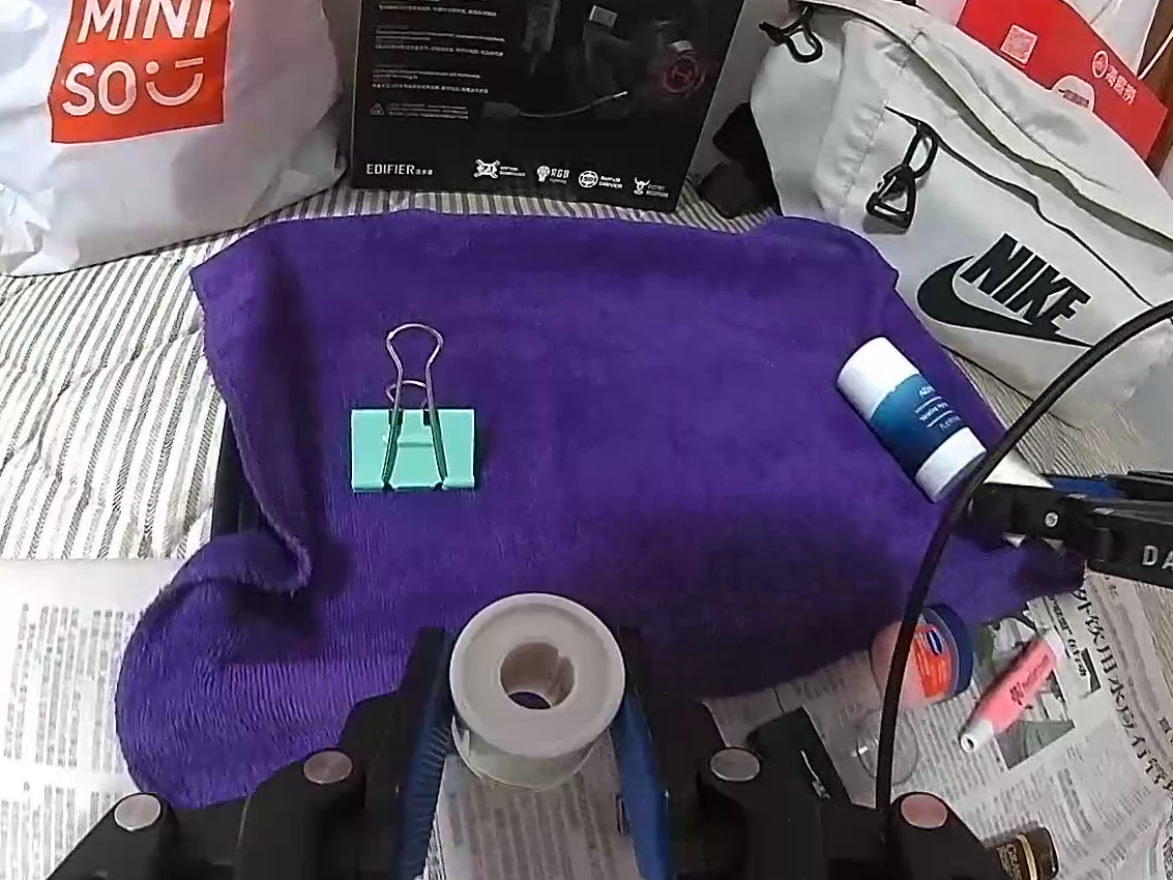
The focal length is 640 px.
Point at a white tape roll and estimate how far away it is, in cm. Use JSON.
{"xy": [534, 664], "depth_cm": 10.3}
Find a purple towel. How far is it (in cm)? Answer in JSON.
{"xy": [678, 468], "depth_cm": 23.8}
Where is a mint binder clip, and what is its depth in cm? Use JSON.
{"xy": [402, 449], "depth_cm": 20.7}
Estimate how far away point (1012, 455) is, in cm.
21.4
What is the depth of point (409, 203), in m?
0.34
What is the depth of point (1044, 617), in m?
0.23
